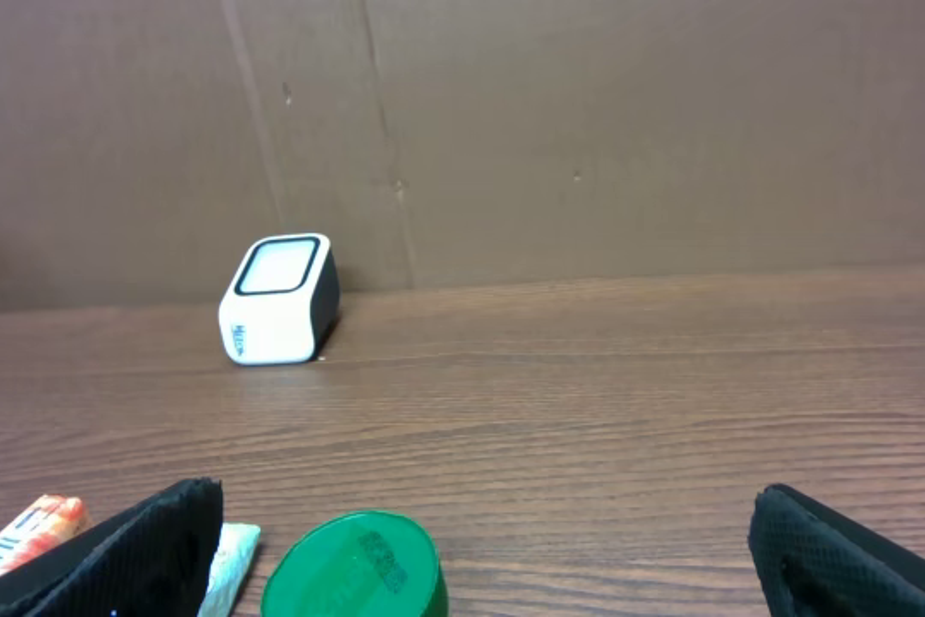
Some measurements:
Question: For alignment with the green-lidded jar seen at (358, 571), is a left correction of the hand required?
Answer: yes

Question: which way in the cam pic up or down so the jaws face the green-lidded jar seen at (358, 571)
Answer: down

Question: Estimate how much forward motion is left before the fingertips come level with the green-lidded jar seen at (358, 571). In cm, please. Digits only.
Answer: 7.5

